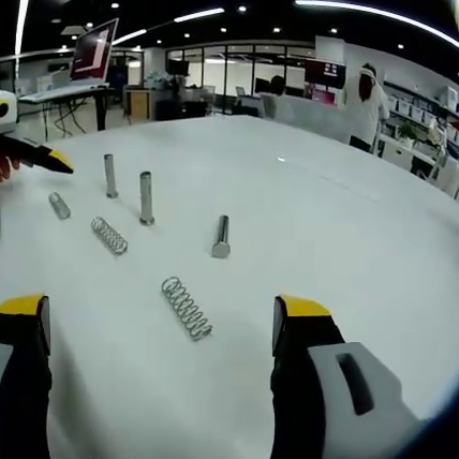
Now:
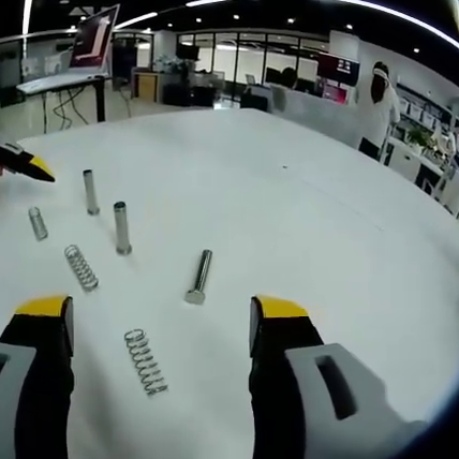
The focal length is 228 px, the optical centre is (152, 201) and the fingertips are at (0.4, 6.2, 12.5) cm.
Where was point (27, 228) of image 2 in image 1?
[47, 212]
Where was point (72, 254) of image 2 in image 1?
[99, 225]
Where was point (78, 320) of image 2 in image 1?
[111, 279]
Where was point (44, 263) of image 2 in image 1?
[68, 238]
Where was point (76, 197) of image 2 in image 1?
[93, 186]
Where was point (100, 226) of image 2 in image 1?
[120, 205]
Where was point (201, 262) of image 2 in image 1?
[222, 223]
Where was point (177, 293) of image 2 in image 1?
[202, 249]
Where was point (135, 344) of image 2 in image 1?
[172, 294]
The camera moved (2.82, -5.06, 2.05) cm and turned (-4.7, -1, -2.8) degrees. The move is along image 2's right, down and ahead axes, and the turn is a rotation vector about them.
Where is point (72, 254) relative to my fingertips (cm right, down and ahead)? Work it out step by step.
In image 1: (99, 225)
Lens distortion: small
Corrected for the turn = (99, 225) rotated by (4.7, 1, 2.8) degrees = (103, 204)
Shift in y = 204 - 254 = -50 px
Pixels from centre = 204 - 201 = 3 px
Depth = (focal length * move down - pixels from centre * move ahead) / shift = (228 * (-5.06) - 3 * 2.05) / (-50) = (-1153.68 - 6.15) / (-50) = -1159.83 / (-50) = 23.2 cm
Right of the camera ~ -8.8 cm
Down from the camera ~ 5.7 cm
From the fingertips = (right, down, depth) - fingertips = (-8.8, 5.7, 23.2) - (0.4, 6.2, 12.5) = (-9.2, -0.5, 10.7) cm
Between the fingers? no
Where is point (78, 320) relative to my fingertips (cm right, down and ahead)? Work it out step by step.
In image 1: (111, 279)
Lens distortion: too large to triangulate
Estimated depth ~ 16.5 cm
Right of the camera ~ -6.2 cm
Down from the camera ~ 9.9 cm
From the fingertips = (right, down, depth) - fingertips = (-6.2, 9.9, 16.5) - (0.4, 6.2, 12.5) = (-6.6, 3.7, 4.0) cm
Between the fingers? no
